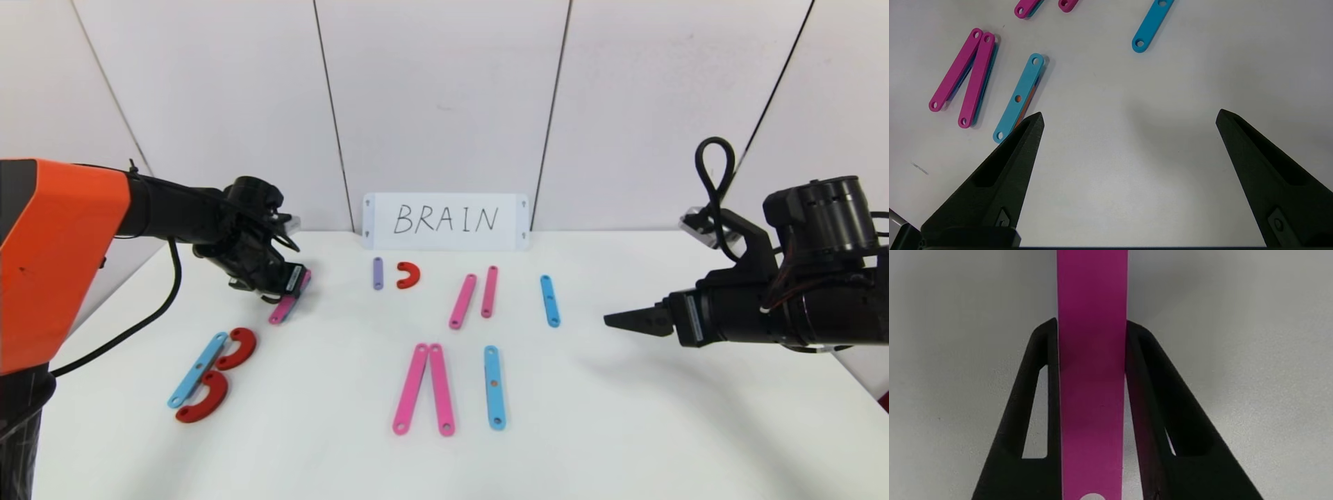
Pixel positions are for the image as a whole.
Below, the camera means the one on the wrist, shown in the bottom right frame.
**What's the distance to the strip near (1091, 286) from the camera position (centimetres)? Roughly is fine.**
~11 cm.

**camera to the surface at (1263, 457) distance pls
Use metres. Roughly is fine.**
~0.15 m.

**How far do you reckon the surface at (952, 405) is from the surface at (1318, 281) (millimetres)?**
~131 mm.

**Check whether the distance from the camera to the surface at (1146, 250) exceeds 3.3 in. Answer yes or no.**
Yes.

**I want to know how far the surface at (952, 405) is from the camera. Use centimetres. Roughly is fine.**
~14 cm.

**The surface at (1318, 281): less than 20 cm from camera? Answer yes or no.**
Yes.

